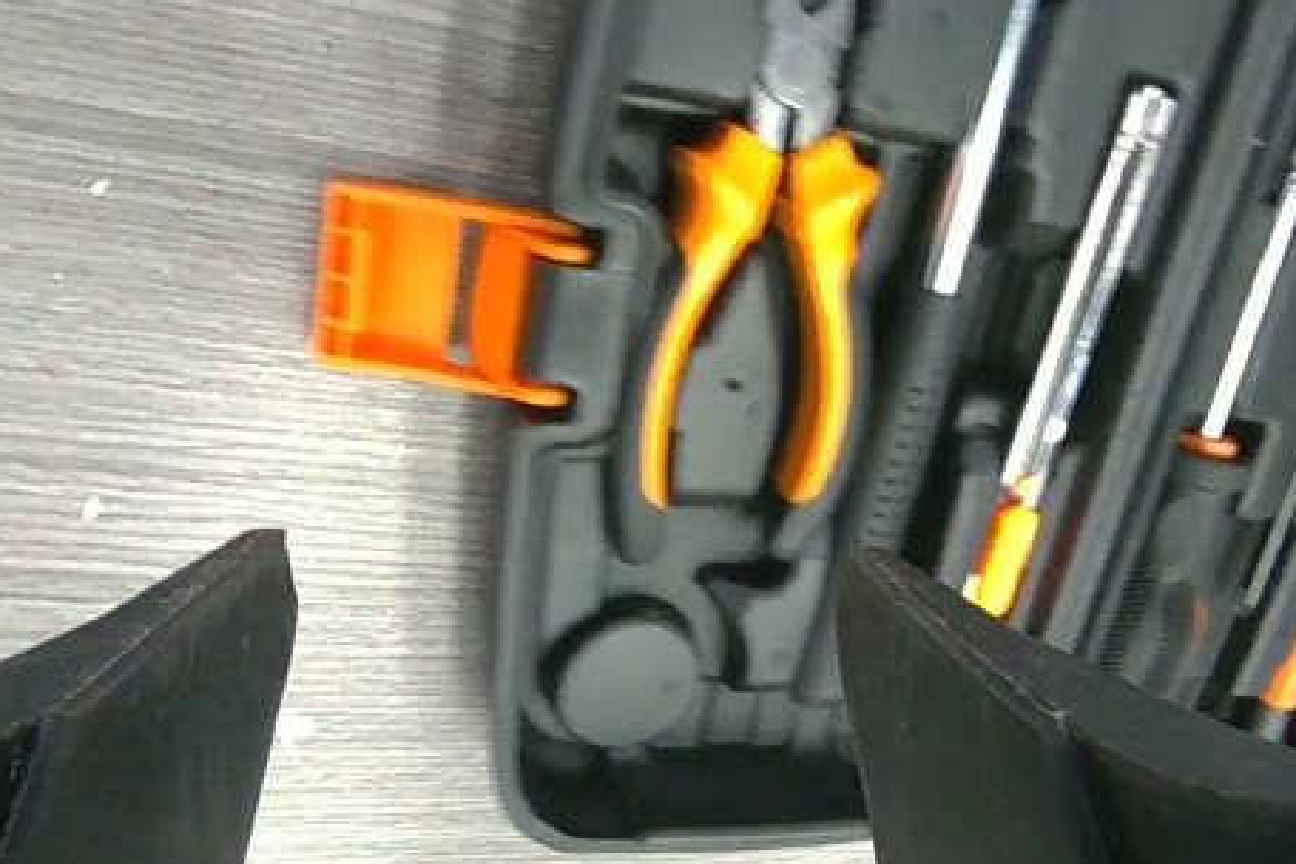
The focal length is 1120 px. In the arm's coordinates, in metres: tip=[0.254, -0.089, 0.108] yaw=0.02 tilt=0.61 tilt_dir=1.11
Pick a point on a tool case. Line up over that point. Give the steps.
Tool case: at (663, 717)
Going straight down, the gripper lands at: (437, 376)
Offset right in the image ≈ 0.049 m
Offset up in the image ≈ -0.087 m
Image right, in the arm's axes = (cos(yaw), sin(yaw)) = (cos(0.02), sin(0.02)) = (1.000, 0.020)
Image up, in the arm's axes = (-sin(yaw), cos(yaw)) = (-0.020, 1.000)
Move = offset right × image right + offset up × image up = 0.049 × (1.000, 0.020) + (-0.087) × (-0.020, 1.000) = (0.051, -0.086) m
Target = tip + move = (0.254, -0.089) + (0.051, -0.086) = (0.305, -0.175) m
Distance to move = √(0.051² + (-0.086)²) = 0.100 m
Lined up to begin with (within 0.02 m)? 0.100 ≥ 0.02, so no
